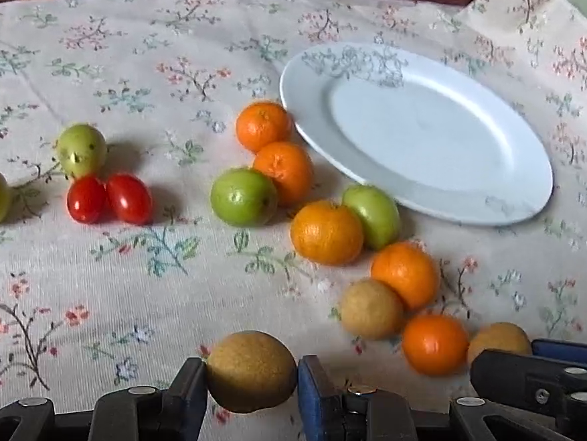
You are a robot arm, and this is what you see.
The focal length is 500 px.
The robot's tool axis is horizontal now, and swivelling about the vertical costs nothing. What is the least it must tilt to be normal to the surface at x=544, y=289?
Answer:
90°
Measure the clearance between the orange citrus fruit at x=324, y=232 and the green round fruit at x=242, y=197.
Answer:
1.2 cm
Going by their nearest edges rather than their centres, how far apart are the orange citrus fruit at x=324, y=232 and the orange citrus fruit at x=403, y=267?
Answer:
1.0 cm
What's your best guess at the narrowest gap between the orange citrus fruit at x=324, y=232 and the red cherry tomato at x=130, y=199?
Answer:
6.8 cm
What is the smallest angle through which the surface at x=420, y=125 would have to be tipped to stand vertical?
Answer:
90°
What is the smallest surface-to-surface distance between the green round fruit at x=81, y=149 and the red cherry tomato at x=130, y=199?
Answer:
1.2 cm
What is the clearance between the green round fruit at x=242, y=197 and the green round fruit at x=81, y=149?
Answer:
6.1 cm
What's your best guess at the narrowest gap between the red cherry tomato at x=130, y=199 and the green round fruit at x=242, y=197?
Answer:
3.1 cm
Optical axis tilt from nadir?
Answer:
45°
